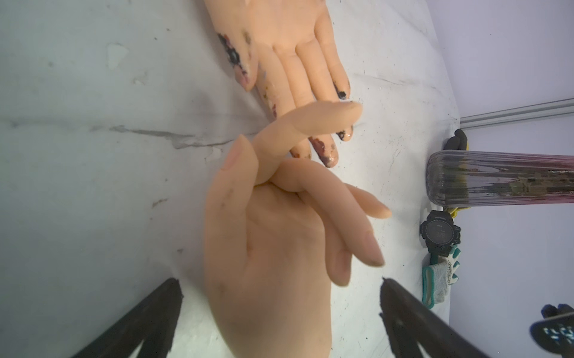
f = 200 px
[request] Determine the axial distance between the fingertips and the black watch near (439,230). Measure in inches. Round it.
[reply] approximately 8 in
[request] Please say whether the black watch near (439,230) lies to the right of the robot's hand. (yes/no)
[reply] yes
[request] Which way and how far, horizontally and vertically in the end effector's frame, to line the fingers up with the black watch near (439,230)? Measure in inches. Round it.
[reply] right 11 in and down 6 in
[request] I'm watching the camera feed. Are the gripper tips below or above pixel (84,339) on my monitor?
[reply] above
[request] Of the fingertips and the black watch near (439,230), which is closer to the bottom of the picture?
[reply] the fingertips
